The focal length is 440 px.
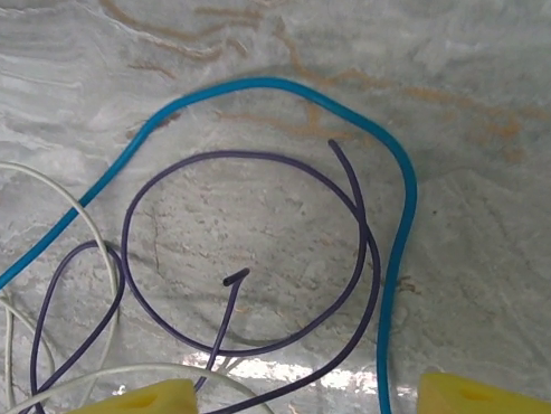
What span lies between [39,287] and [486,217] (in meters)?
0.156

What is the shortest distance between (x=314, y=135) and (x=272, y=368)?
7.2 cm

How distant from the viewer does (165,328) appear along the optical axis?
0.449 ft

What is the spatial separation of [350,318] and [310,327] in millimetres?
12

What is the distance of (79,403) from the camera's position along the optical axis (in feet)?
0.532

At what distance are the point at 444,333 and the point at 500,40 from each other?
0.077 metres

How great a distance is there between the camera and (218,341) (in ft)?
0.437

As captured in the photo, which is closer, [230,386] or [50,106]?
[230,386]

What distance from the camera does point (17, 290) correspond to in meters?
0.170

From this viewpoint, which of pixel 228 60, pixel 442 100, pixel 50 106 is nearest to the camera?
pixel 442 100

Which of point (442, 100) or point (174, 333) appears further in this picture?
point (174, 333)

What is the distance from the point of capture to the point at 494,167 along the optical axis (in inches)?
4.26

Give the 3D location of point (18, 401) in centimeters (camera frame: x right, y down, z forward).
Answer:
(-10.1, 7.7, 17.3)

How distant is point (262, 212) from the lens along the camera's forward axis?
13.2cm

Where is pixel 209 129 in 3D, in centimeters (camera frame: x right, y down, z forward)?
(-2.0, -2.4, 13.7)

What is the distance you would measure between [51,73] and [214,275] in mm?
92

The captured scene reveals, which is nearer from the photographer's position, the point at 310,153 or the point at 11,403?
the point at 310,153

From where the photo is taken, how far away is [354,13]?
120 mm

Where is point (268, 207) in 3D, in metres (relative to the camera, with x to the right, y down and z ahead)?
(-0.002, 0.000, 0.131)

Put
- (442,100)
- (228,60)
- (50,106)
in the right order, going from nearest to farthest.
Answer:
(442,100)
(228,60)
(50,106)

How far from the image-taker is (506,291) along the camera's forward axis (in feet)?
0.355

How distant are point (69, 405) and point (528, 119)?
18.0 cm

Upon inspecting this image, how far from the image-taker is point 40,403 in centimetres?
16.7
